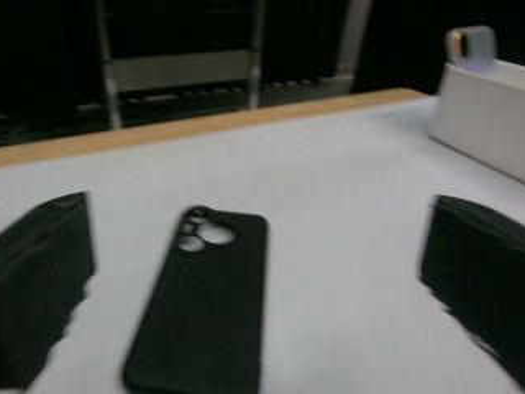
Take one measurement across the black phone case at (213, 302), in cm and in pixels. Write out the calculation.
Actual size ≈ 7.3 cm
Edge pixels: (152, 299), (263, 305)
Size in pixels = √((263 - 152)² + (305 - 299)²) = 111 px
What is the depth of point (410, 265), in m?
0.283
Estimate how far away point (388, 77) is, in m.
1.405
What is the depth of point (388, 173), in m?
0.403
